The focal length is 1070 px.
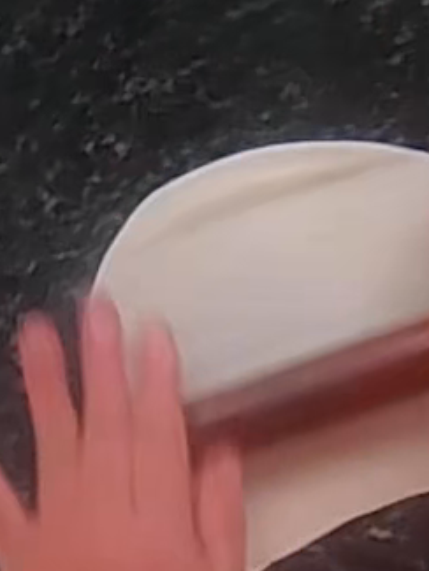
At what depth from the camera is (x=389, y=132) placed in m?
0.441

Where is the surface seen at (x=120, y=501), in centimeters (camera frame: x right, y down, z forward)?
(-3.6, 8.1, 40.3)

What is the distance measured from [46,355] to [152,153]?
9.8cm

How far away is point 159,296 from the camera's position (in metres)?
0.439

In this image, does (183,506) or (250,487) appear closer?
(183,506)

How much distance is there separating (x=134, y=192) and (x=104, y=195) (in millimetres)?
13

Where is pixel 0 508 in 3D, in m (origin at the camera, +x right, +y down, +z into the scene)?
(-0.083, 0.087, 0.416)

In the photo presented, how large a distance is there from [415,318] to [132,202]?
0.410ft

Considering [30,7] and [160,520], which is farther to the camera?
[30,7]

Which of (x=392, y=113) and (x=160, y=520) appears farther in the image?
(x=392, y=113)

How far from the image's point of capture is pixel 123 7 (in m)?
0.445

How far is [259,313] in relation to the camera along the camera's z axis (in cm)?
43.3

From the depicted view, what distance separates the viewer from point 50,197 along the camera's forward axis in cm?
45.2

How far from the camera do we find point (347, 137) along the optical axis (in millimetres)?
443

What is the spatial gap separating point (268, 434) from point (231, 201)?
97mm

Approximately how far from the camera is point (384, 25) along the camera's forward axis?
0.440m

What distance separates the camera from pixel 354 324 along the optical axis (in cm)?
42.4

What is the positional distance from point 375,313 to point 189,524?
4.25 inches

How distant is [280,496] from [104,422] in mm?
83

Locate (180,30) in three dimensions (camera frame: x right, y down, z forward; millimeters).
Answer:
(-14, -107, 444)

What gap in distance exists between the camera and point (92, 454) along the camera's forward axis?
41.0 cm
